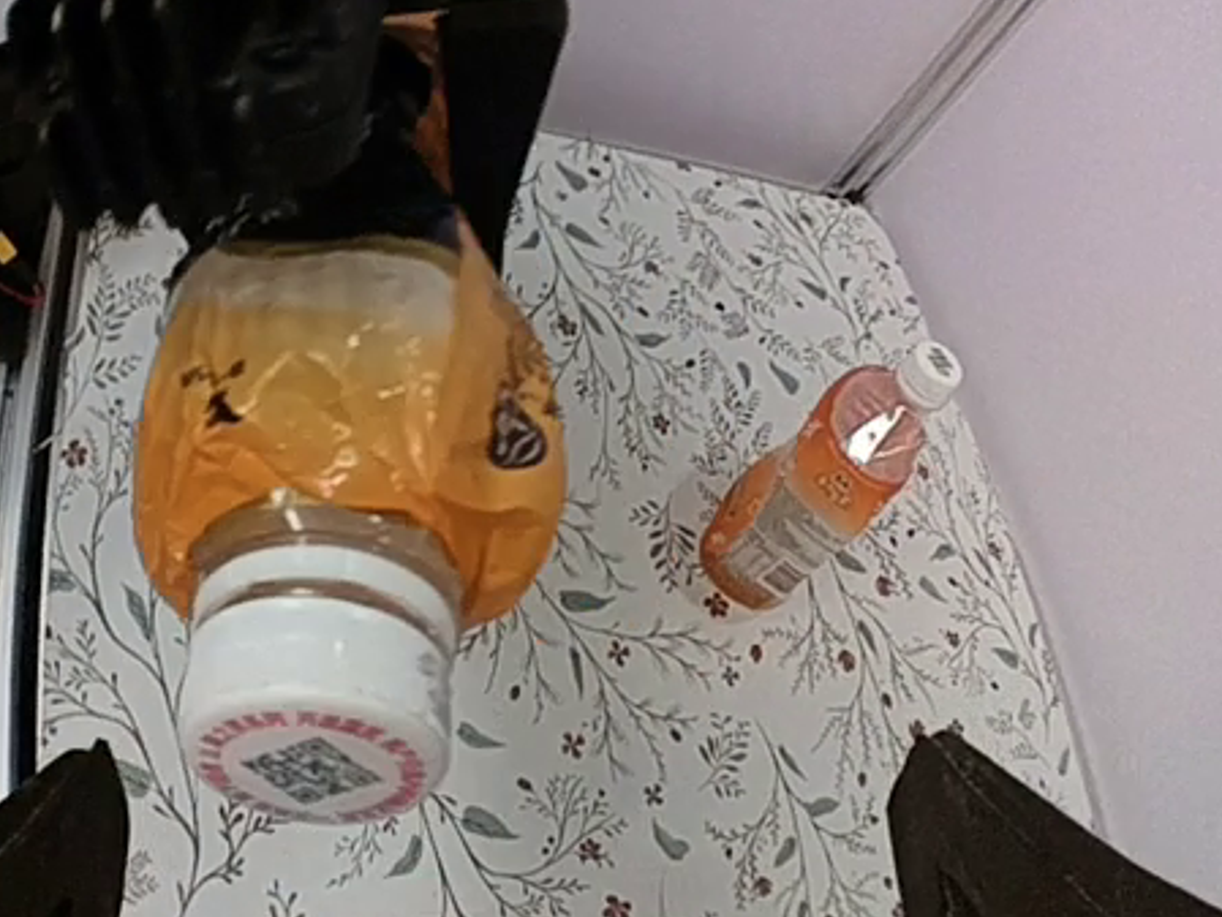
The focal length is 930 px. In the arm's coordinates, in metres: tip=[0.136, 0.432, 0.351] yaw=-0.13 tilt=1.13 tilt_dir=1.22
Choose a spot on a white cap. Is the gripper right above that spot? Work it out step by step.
White cap: pixel (314, 708)
Where the gripper would land: (192, 881)
Offset right in the picture ≈ -0.025 m, after correcting for the viewing angle (in raw pixels, the point is right of the landing spot)
Offset up in the picture ≈ 0.006 m
Picture right, in the arm's axes = (cos(yaw), sin(yaw)) = (cos(-0.13), sin(-0.13)) = (0.992, -0.130)
Picture up, in the arm's axes = (-sin(yaw), cos(yaw)) = (0.130, 0.992)
Move = offset right × picture right + offset up × picture up = -0.025 × (0.992, -0.130) + 0.006 × (0.130, 0.992) = (-0.024, 0.009) m
Goal = tip + move = (0.136, 0.432) + (-0.024, 0.009) = (0.112, 0.441) m
Distance to move = √((-0.024)² + 0.009²) = 0.026 m
Lined up (within 0.02 m)? 0.026 ≥ 0.02, so no
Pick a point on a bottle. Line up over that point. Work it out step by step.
Bottle: pixel (809, 496)
Where the gripper would land: (192, 881)
Offset right in the picture ≈ 0.271 m
Offset up in the picture ≈ 0.185 m
Picture right, in the arm's axes = (cos(yaw), sin(yaw)) = (cos(-0.13), sin(-0.13)) = (0.992, -0.130)
Picture up, in the arm's axes = (-sin(yaw), cos(yaw)) = (0.130, 0.992)
Move = offset right × picture right + offset up × picture up = 0.271 × (0.992, -0.130) + 0.185 × (0.130, 0.992) = (0.293, 0.148) m
Goal = tip + move = (0.136, 0.432) + (0.293, 0.148) = (0.429, 0.580) m
Distance to move = √(0.293² + 0.148²) = 0.328 m
Lined up already (within 0.02 m)? 0.328 ≥ 0.02, so no
